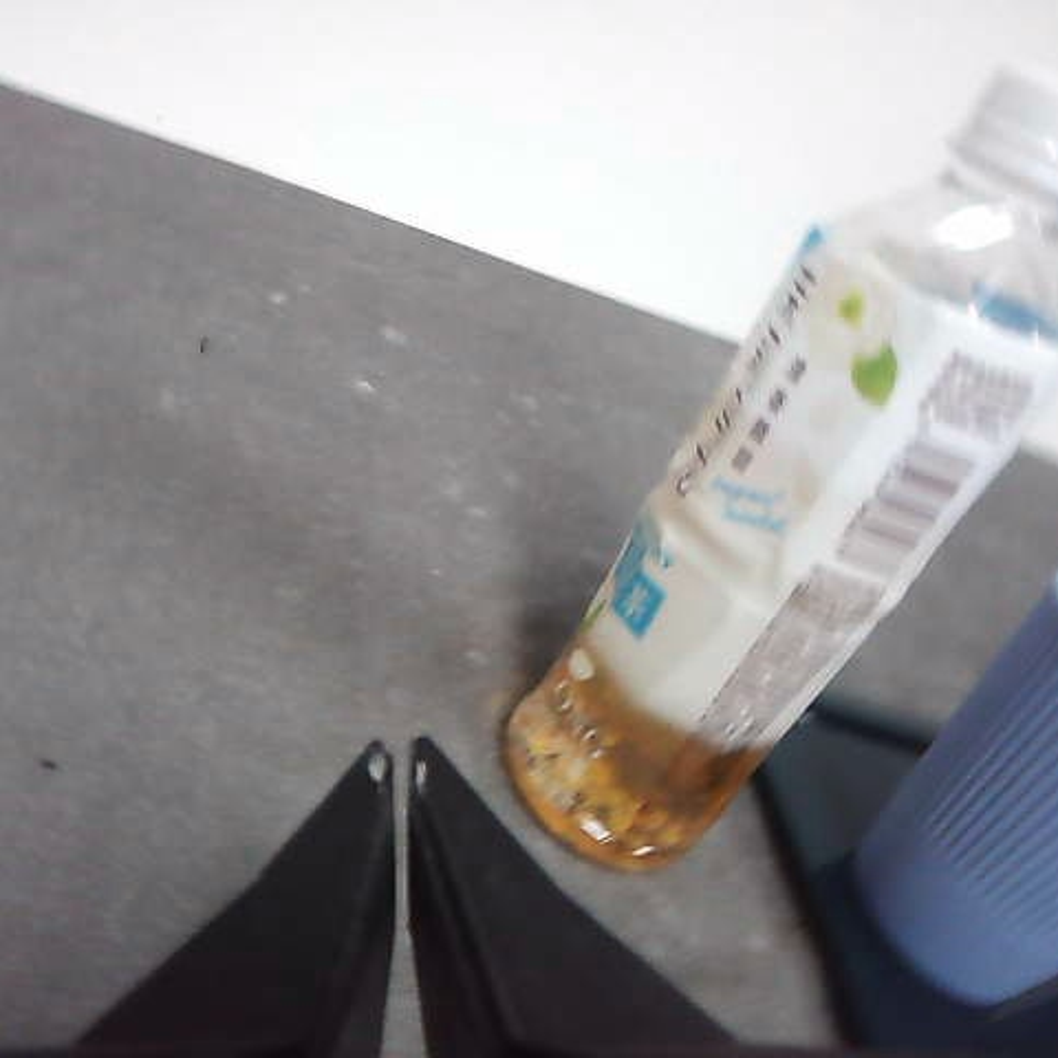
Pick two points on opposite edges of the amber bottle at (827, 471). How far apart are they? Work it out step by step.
True size ≈ 6.2 cm
Endpoints: (719, 392), (936, 551)
Size in the image = √((936 - 719)² + (551 - 392)²) = 269 px
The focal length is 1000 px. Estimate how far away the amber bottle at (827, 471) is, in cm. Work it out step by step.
Distance from the camera = focal length · true size / size in the image = 1000 · 6.2 / 269 = 23.0 cm
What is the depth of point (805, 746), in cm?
37.9
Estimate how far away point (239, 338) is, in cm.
48.0
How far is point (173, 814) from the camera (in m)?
0.26
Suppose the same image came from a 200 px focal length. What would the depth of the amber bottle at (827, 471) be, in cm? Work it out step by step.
Distance from the camera = focal length · true size / size in the image = 200 · 6.2 / 269 = 4.6 cm
